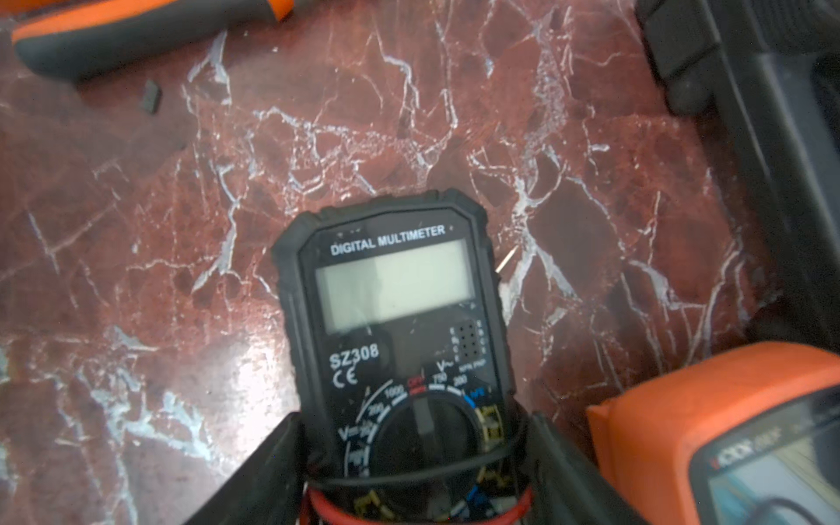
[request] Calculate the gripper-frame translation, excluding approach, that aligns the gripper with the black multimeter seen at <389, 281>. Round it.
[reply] Move 0.01 metres left and 0.04 metres up.
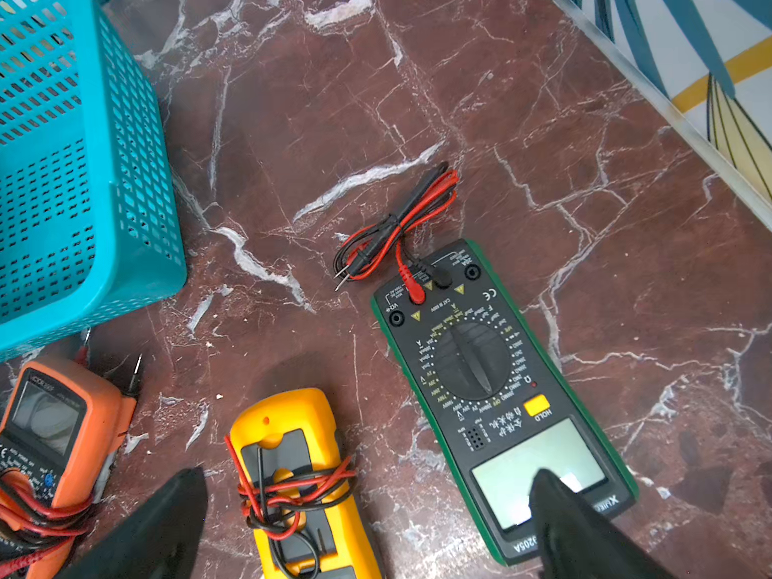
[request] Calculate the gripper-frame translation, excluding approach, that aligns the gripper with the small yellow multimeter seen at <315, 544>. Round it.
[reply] Move 0.03 metres left and 0.13 metres down.
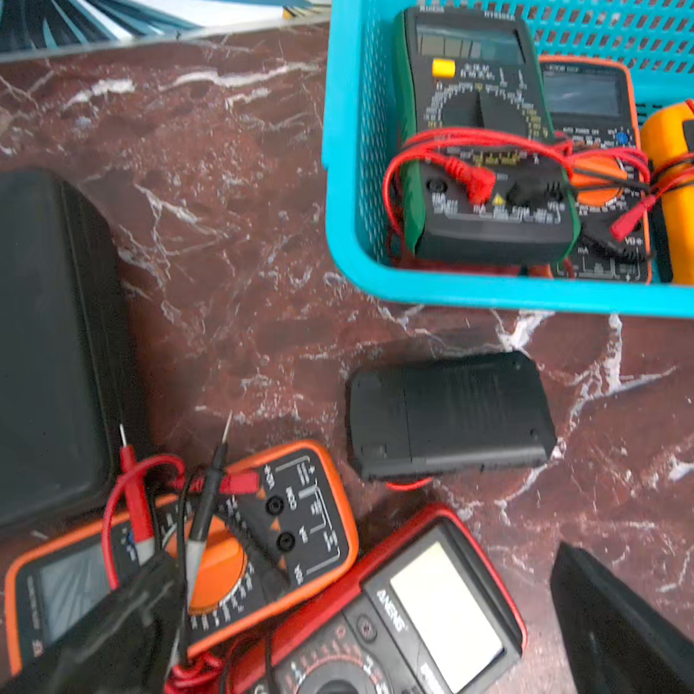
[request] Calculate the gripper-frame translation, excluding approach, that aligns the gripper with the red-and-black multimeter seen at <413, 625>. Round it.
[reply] Move 0.02 metres right and 0.13 metres down.
